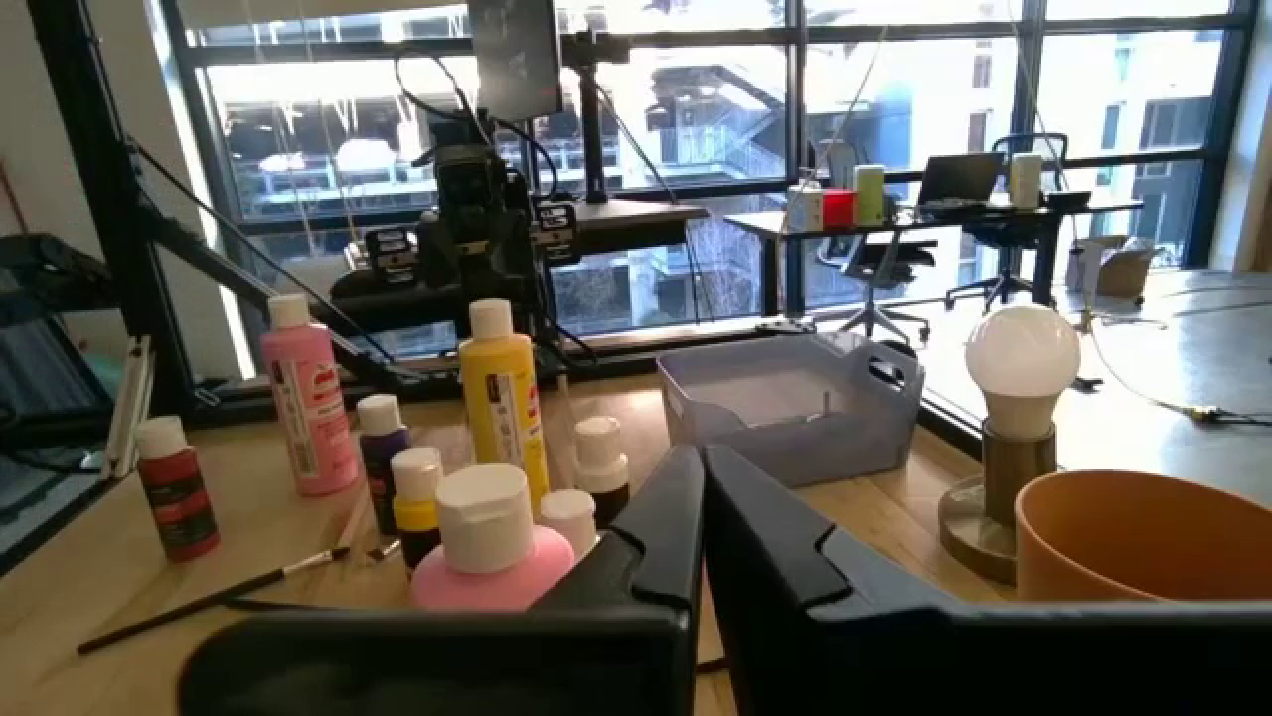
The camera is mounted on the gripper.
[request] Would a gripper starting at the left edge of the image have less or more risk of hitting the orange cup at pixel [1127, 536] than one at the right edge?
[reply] Less
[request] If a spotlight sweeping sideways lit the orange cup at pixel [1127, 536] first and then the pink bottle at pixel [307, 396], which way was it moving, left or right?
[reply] Left
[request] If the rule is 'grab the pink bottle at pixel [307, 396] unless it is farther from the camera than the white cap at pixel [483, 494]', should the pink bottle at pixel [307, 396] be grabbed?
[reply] No
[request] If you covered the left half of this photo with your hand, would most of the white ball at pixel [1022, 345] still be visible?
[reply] Yes
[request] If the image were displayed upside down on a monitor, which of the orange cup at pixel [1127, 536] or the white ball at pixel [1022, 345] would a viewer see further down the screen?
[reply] The white ball
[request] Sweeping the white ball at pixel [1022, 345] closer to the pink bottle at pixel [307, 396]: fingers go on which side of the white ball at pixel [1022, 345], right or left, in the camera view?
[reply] Right
